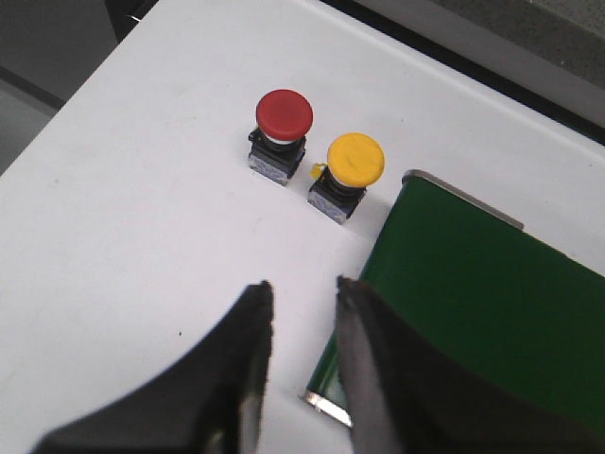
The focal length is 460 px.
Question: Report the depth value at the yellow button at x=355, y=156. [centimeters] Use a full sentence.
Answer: The z-distance from the camera to the yellow button at x=355, y=156 is 30.2 centimeters.

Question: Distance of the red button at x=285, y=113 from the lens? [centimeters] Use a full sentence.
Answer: In camera coordinates, the red button at x=285, y=113 has a depth of 30.7 centimeters.

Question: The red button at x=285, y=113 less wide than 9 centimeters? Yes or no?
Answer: yes

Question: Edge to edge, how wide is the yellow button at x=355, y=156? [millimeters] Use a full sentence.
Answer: A grasp on the yellow button at x=355, y=156 requires a jaw opening of about 37 millimeters.

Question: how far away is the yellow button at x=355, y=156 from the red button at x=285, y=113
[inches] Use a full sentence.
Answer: The yellow button at x=355, y=156 lies at a distance from the red button at x=285, y=113 of about 2.2 inches.

